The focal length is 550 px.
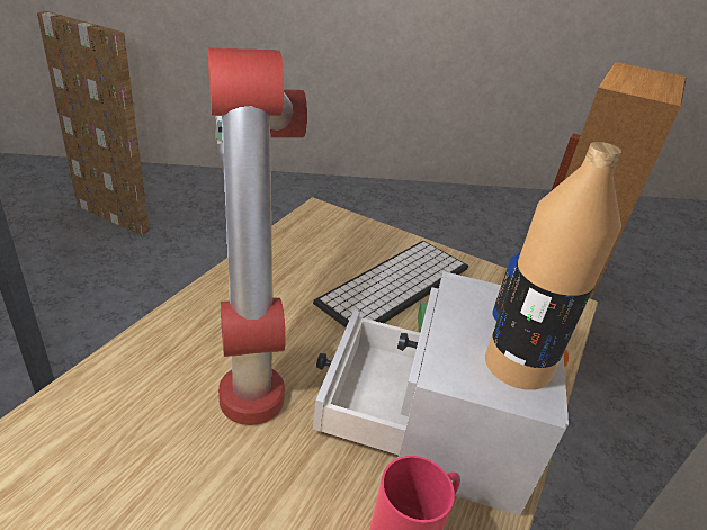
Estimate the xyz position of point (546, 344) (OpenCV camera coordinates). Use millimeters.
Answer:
(229, 95, 665)

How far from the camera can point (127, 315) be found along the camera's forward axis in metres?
2.337

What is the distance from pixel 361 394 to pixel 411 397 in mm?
173

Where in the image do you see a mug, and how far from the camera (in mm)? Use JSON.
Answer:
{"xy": [413, 497], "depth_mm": 749}

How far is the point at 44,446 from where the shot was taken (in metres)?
0.772

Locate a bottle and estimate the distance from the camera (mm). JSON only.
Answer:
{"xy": [556, 272], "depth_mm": 610}

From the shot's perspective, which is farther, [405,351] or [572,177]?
[405,351]

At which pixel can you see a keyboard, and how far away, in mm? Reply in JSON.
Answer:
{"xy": [391, 285], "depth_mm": 1151}

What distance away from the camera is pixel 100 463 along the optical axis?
30.00 inches

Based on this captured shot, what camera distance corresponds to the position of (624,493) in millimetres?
1914

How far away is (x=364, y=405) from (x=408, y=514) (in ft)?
0.593

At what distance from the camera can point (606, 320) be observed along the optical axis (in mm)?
2692

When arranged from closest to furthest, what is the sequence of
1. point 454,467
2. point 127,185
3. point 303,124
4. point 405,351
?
point 454,467 → point 303,124 → point 405,351 → point 127,185

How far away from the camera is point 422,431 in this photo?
0.734 metres

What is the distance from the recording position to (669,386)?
2.368 metres

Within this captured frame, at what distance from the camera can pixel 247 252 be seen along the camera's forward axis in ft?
2.370

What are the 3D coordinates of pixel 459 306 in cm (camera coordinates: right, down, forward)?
(15.9, 6.3, 83.5)

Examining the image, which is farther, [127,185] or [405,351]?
[127,185]

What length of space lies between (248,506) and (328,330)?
37.8 centimetres

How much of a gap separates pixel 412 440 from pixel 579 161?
1440 mm
